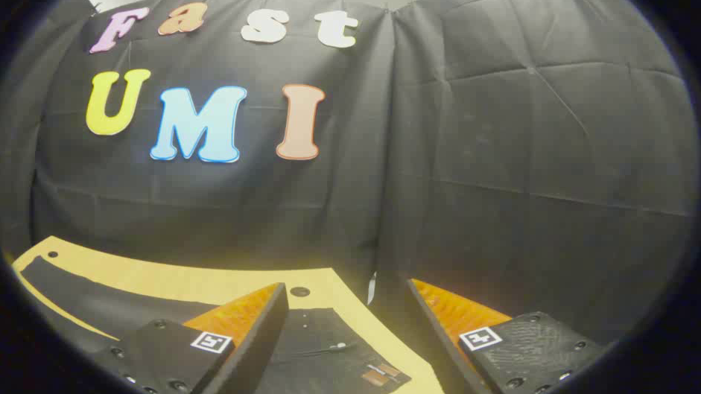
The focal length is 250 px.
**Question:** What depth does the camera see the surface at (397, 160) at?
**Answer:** Close to 0.916 m.

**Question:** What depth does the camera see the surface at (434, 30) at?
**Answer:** Close to 0.721 m.

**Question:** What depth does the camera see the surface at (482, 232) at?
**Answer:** Close to 0.632 m.

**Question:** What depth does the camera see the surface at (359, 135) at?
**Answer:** Close to 0.914 m.

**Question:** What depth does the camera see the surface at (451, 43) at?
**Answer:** Close to 0.669 m.

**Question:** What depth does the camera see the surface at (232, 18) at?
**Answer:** Close to 0.632 m.

